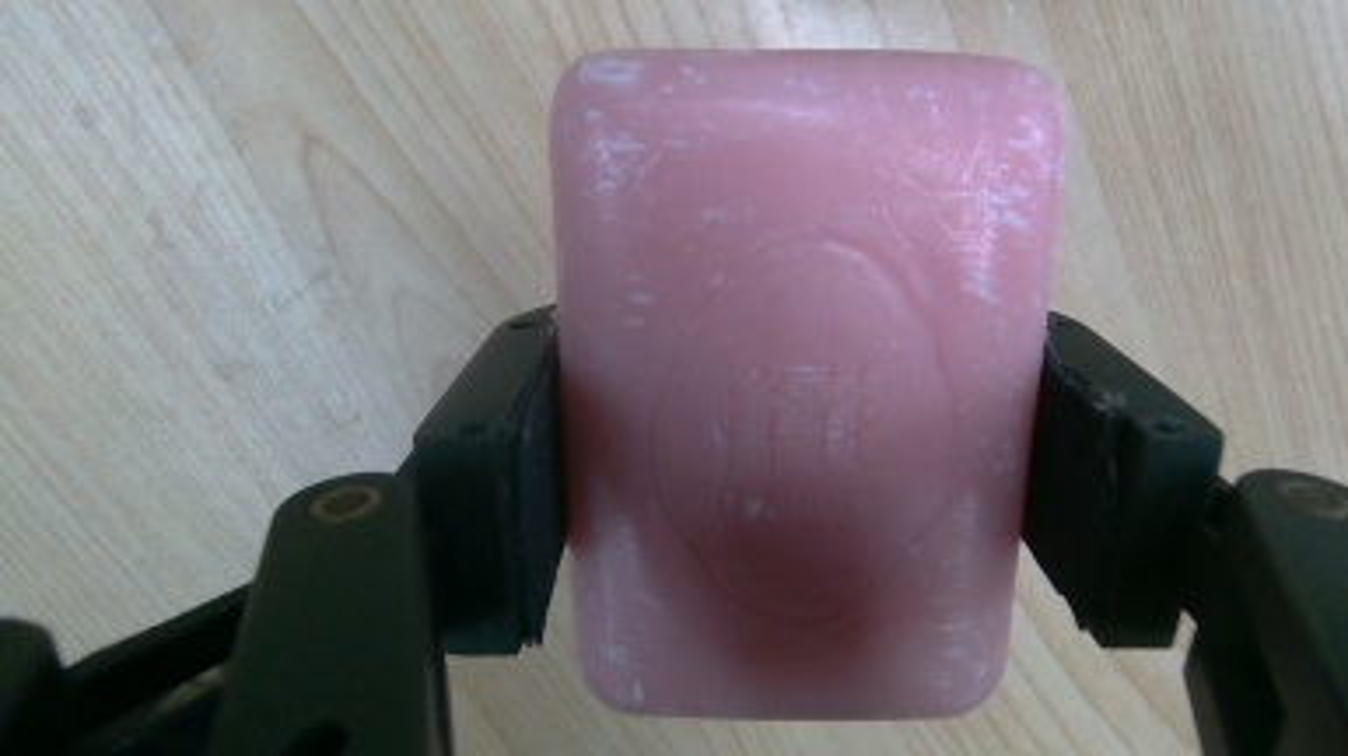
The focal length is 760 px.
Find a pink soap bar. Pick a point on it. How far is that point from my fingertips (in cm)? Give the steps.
Where the fingertips would meet: at (801, 379), depth ≈ 11.2 cm
Pink soap bar: at (810, 194), depth ≈ 6.2 cm
Forward = object depth - fingertip depth = 6.2 - 11.2 = -5.0 cm
Right of the fingertips ≈ -0.3 cm
Down from the fingertips ≈ -1.8 cm
Straight-line distance = √(forward² + right² + down²) = √((-5.0)² + (-0.3)² + (-1.8)²) = 5.3 cm
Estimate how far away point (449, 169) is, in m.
0.135
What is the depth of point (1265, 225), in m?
0.148
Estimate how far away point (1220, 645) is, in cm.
6.5
